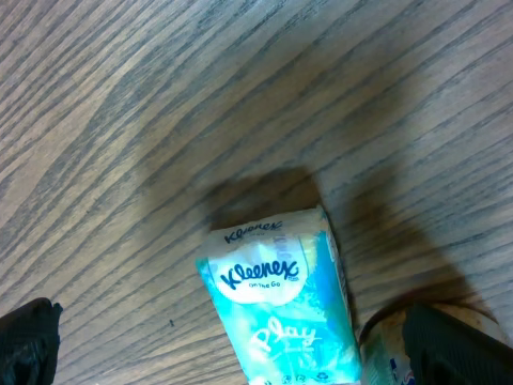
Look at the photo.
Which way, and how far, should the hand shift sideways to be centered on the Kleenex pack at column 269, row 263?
Right by 1.1 centimeters.
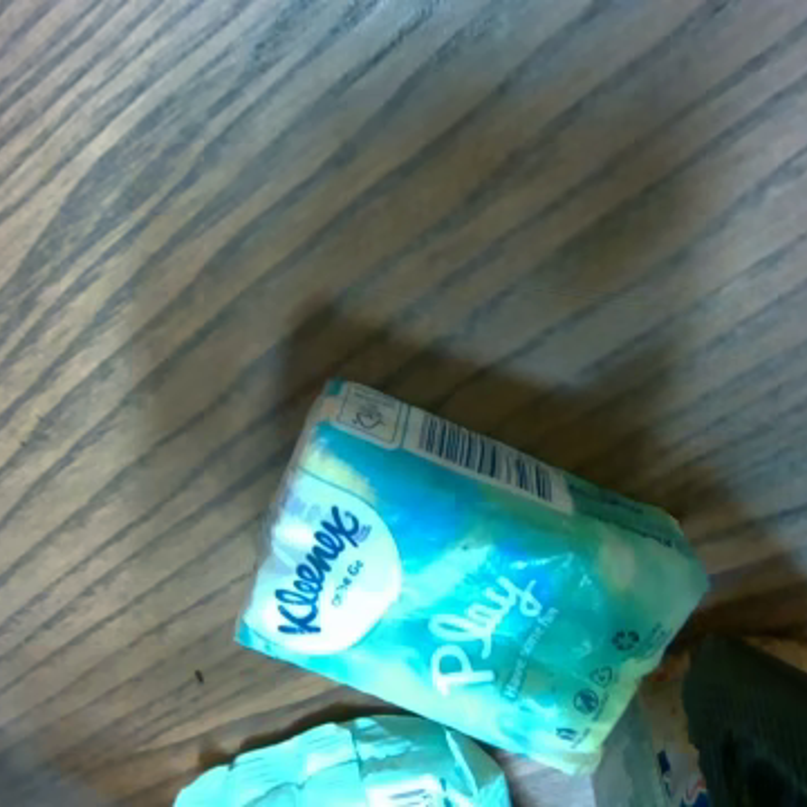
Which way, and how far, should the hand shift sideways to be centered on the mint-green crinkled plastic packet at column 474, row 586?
Right by 2.3 centimeters.
